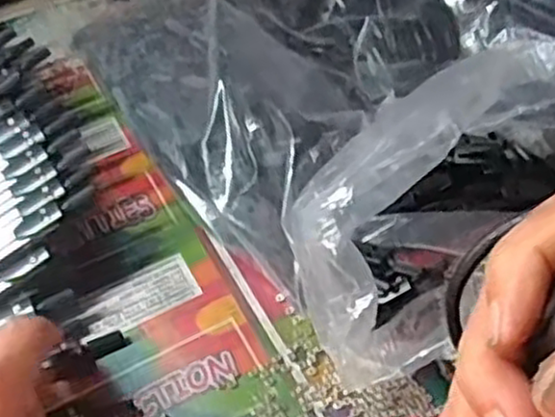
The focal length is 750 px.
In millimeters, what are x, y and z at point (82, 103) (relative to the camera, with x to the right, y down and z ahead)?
(-117, -62, 474)

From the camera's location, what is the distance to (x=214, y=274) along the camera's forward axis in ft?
1.248

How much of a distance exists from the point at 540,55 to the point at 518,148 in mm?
50

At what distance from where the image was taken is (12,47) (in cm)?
43.9

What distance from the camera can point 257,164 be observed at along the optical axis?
352mm

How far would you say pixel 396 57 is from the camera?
17.01 inches

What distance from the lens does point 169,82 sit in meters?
0.401

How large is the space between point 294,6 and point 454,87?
13.7cm

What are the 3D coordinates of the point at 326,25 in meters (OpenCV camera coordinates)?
(0.030, -0.105, 0.443)

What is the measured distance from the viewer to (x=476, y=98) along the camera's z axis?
33.9cm

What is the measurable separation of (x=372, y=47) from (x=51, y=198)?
19.7 centimetres

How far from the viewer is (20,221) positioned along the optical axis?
364 mm

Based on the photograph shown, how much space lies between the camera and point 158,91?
402mm

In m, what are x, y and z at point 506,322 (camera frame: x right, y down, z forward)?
(0.054, 0.027, 0.170)

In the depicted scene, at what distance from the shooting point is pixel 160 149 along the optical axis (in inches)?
15.43

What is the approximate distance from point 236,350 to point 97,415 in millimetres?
67

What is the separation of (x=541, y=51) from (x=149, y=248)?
0.220 m
